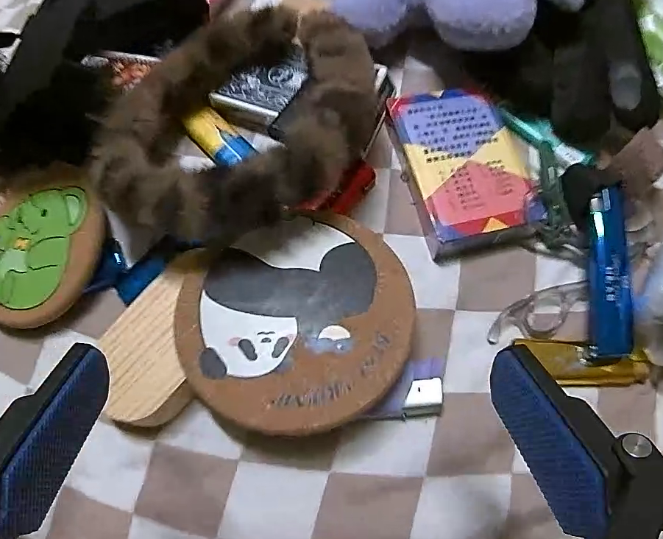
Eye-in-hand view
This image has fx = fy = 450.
<question>How far from the camera would you say pixel (224,350) is, in inches? Just the number.</question>
<answer>6.8</answer>
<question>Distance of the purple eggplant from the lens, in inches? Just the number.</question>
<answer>not in this picture</answer>
<question>How much distance lies between the gold bar at (585,361) and pixel (522,389), point to point, in inches? Just the number.</question>
<answer>4.5</answer>
<question>Point to a blue tube, then give the depth in inches.</question>
<answer>(609,272), 7.2 inches</answer>
<question>Where in the image do you see a colourful box, and how far from the camera (in inches)?</question>
<answer>(466,168), 8.4 inches</answer>
